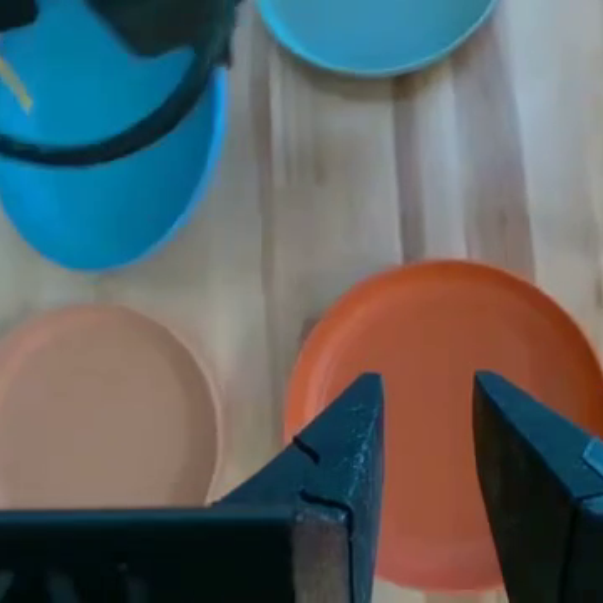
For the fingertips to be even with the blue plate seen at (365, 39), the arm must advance 34.2 cm.
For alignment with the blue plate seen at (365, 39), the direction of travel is left.
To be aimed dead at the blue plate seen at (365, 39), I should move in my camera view up.
